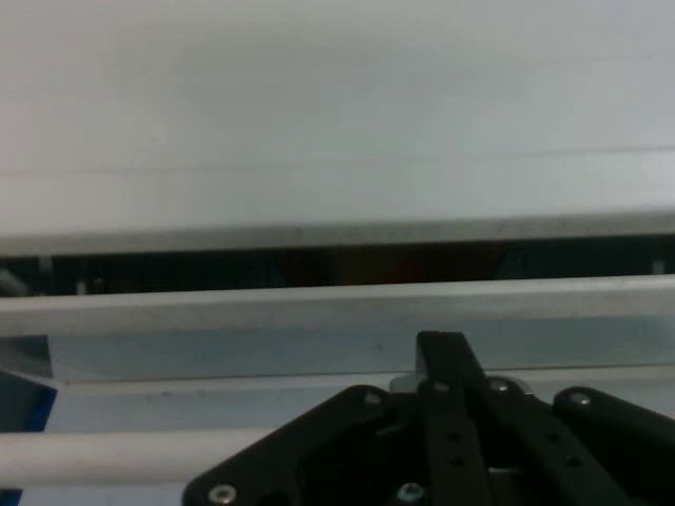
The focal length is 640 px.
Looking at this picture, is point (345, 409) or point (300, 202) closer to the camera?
point (345, 409)

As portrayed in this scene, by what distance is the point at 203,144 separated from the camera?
193 millimetres

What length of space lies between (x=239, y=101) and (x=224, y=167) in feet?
0.075

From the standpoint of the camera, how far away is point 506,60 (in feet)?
0.652

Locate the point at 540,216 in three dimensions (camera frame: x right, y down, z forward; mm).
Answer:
(58, -10, 183)

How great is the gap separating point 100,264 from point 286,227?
6.1 cm

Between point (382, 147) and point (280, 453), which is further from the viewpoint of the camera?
point (382, 147)

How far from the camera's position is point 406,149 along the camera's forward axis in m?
0.190

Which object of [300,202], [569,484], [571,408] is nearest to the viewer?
[569,484]

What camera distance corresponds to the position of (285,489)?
0.101 m

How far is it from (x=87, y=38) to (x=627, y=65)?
0.170 meters

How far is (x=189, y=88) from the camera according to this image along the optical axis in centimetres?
20.0

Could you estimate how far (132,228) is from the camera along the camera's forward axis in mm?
187

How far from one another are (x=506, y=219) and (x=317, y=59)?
7.7 cm

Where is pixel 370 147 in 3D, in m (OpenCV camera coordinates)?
(0.010, -0.032, 0.191)

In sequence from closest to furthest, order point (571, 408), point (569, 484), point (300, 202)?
point (569, 484) → point (571, 408) → point (300, 202)

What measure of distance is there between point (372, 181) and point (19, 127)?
4.31 inches

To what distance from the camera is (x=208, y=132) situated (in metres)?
0.195

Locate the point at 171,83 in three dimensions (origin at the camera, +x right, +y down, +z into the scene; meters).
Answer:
(-0.052, -0.053, 0.201)

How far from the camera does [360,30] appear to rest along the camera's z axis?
8.07 inches

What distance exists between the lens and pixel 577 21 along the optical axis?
0.202 m

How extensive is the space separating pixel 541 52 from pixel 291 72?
0.255 ft

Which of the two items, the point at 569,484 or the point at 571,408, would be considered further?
the point at 571,408
